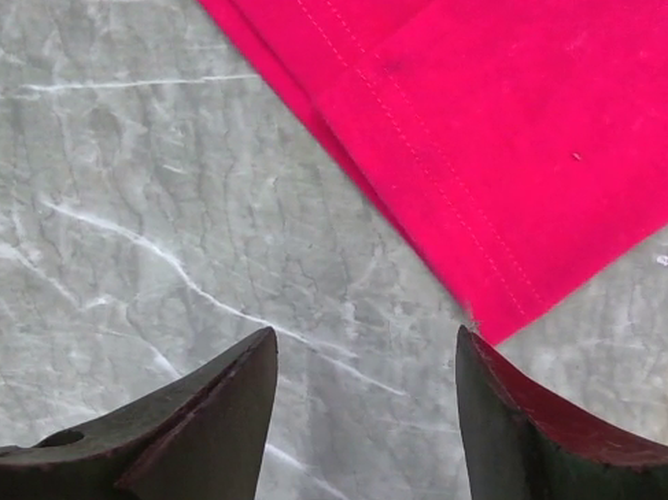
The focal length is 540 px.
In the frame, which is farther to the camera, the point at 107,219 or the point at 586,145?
the point at 107,219

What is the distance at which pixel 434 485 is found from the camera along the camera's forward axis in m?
0.20

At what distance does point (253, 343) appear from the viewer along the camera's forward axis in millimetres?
134

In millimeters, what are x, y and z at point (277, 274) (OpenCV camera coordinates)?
(-18, 8, 178)

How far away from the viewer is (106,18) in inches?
6.39

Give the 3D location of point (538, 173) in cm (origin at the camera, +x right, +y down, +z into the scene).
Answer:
(6.1, -2.3, 15.8)

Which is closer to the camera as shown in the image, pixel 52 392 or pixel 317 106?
pixel 317 106

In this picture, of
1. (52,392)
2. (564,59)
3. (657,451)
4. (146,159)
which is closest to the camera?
(657,451)

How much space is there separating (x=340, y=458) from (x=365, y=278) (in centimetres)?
7.0

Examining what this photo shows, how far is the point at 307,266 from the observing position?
17.7cm

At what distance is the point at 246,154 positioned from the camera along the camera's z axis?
0.554ft

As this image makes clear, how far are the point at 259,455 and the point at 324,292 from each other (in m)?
0.06

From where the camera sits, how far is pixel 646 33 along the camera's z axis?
147mm

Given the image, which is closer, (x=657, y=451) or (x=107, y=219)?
(x=657, y=451)

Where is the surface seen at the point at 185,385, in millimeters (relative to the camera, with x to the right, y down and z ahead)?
(-28, 26, 104)

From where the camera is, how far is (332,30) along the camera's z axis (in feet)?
0.51

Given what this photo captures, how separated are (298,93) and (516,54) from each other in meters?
0.06

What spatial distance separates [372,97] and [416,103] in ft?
0.05

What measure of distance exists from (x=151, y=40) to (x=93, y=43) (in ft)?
0.06

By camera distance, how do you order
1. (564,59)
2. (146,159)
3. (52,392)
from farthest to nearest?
1. (52,392)
2. (146,159)
3. (564,59)

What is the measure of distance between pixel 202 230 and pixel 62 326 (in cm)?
6.1

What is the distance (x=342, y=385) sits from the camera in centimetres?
18.7

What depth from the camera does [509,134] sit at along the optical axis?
156 mm
